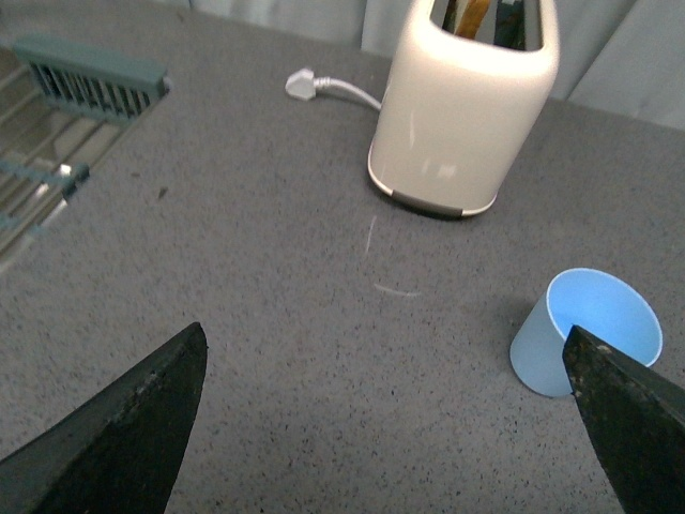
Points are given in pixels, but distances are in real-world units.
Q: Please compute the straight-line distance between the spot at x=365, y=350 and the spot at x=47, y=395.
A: The distance is about 232 mm.
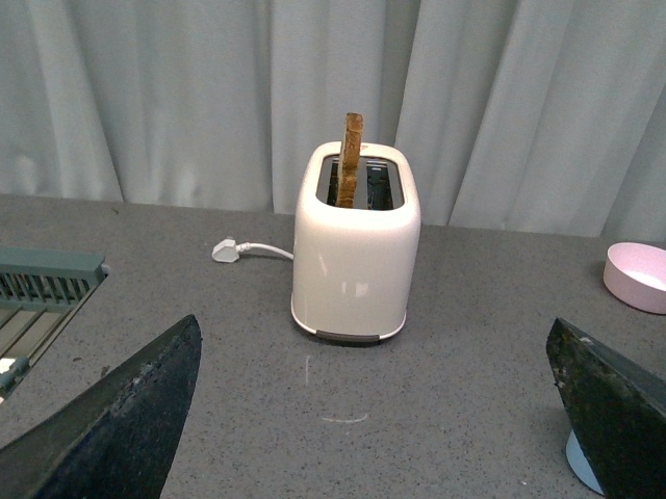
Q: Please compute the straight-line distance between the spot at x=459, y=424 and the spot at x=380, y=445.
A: The distance is about 83 mm.
